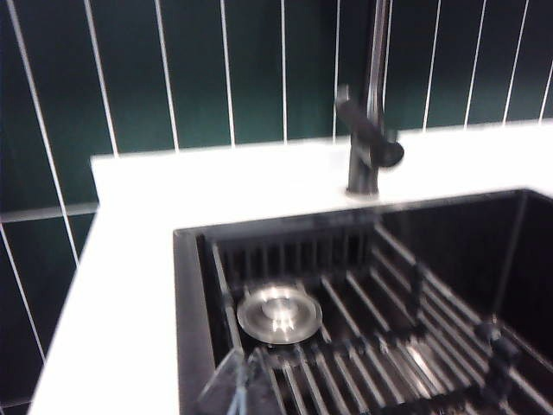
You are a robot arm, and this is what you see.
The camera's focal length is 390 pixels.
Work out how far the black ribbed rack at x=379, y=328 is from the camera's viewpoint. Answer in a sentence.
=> The photo places the black ribbed rack at x=379, y=328 at a depth of 417 mm.
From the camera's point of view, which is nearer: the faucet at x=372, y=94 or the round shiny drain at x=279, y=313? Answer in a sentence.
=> In the comparison between the faucet at x=372, y=94 and the round shiny drain at x=279, y=313, the closer to the camera is the round shiny drain.
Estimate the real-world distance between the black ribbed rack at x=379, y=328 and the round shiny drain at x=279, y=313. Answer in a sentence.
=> As the crow flies, the black ribbed rack at x=379, y=328 to the round shiny drain at x=279, y=313 is 111 mm.
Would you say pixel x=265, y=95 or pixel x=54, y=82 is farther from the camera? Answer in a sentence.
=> Between pixel x=265, y=95 and pixel x=54, y=82, the greater distance from the camera belongs to pixel x=265, y=95.
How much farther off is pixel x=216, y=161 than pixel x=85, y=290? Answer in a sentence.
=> Relative to the camera, pixel x=216, y=161 is deeper than pixel x=85, y=290 by 211 mm.
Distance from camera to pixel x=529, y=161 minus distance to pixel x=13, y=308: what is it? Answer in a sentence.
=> The depth gap between pixel x=13, y=308 and the farther pixel x=529, y=161 is 137 mm.
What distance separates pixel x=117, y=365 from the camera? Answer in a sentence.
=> The distance between the lens and pixel x=117, y=365 is 265 mm.
